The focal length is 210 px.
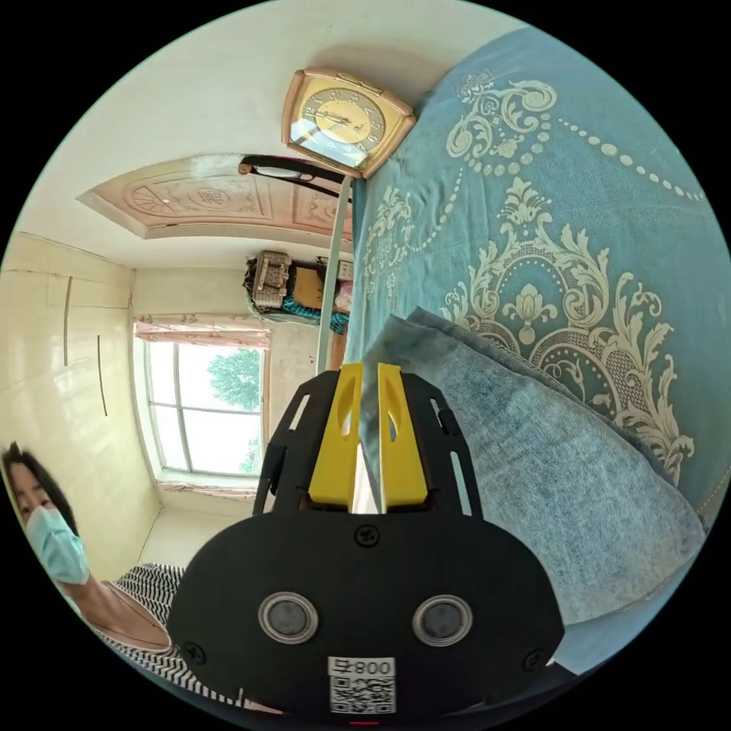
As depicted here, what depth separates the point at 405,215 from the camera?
1.244 feet

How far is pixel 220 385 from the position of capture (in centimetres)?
261.9

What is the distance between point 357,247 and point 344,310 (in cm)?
142.5

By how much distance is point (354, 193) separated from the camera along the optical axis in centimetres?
60.1

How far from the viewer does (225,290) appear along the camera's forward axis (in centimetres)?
217.8

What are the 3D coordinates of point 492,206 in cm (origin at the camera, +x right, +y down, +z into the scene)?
(14.9, -19.9, 18.7)

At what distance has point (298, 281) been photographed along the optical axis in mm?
1891

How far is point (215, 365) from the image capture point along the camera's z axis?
8.289 feet

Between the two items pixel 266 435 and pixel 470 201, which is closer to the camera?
pixel 470 201

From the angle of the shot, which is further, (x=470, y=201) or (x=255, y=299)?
(x=255, y=299)

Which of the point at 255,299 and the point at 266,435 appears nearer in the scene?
the point at 255,299

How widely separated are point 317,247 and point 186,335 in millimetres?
2060

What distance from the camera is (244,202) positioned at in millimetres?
947

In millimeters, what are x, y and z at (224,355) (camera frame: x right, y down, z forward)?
(-1991, -212, 2536)

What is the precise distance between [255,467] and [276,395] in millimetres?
1463

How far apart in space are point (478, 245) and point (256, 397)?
319.1 cm

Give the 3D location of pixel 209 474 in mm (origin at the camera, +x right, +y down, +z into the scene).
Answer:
(-2778, 1771, 2831)

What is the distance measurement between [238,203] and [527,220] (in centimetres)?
156.3

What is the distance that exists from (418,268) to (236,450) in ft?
12.17

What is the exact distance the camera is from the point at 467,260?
23.7 cm

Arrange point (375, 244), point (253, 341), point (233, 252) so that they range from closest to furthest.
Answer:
point (375, 244) < point (233, 252) < point (253, 341)

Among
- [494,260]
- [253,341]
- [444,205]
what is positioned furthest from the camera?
[253,341]

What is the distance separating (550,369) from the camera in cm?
14.6
